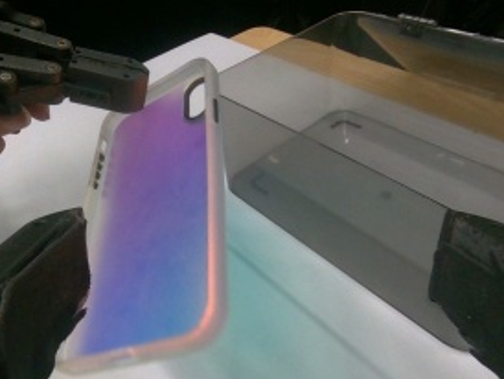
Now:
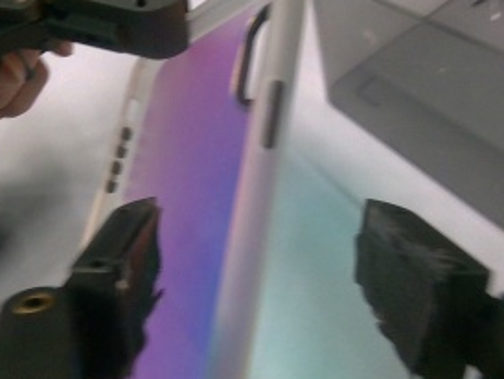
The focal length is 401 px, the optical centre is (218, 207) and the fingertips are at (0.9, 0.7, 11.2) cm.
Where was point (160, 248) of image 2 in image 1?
[89, 264]
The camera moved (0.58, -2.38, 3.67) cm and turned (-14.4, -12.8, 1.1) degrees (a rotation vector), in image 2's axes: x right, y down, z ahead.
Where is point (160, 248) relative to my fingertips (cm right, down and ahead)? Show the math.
In image 1: (89, 264)
Lens distortion: small
With the camera's turn undone = (89, 264) rotated by (14.4, 12.8, -1.1) degrees = (184, 163)
Disparity in y = 163 - 248 = -85 px
Pixels from centre = 163 - 207 = -44 px
Depth = (focal length * move down - pixels from centre * move ahead) / disparity = (401 * (-2.38) - (-44) * 3.67) / (-85) = (-954.38 - (-161.48)) / (-85) = -792.9 / (-85) = 9.3 cm
Right of the camera = (x - centre x) * depth / focal length = (160 - 218) * 9.3 / 401 = -1.3 cm
Down from the camera = (y - centre y) * depth / focal length = (248 - 207) * 9.3 / 401 = 1.0 cm
From the fingertips = (right, down, depth) - fingertips = (-1.3, 1.0, 9.3) - (0.9, 0.7, 11.2) = (-2.2, 0.3, -1.9) cm
Would the fingertips close on that exact spot? maybe
